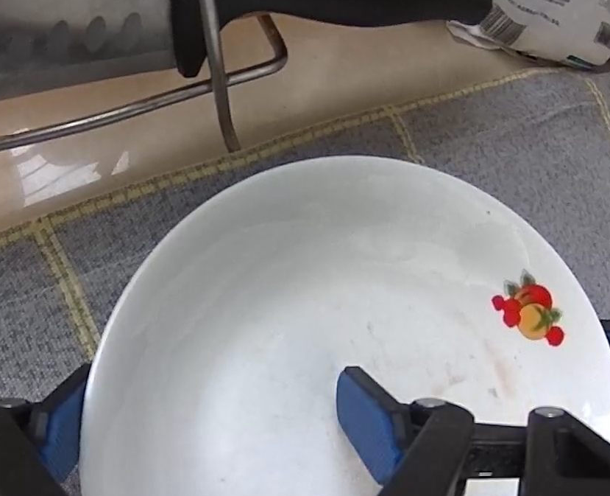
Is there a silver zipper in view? no
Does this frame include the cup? no
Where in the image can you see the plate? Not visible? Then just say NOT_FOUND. [342, 310]
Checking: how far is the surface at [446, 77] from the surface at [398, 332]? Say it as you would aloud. fifteen centimetres
